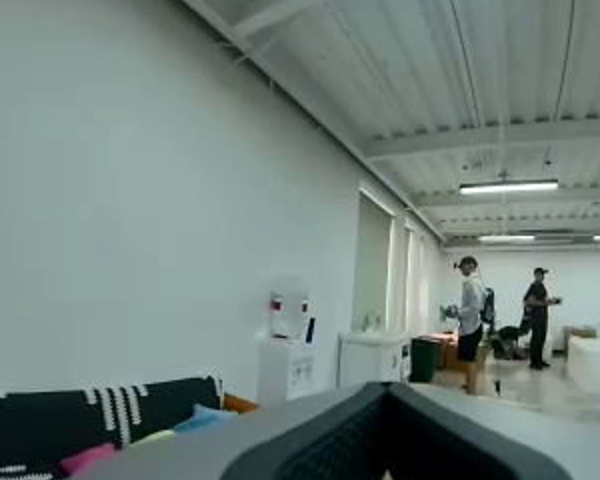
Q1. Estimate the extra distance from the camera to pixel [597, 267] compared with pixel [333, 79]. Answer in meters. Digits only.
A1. 1.20

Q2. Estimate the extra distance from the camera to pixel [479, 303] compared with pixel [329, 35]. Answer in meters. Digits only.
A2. 1.15

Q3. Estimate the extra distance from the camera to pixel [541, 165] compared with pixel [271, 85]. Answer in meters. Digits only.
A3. 0.60

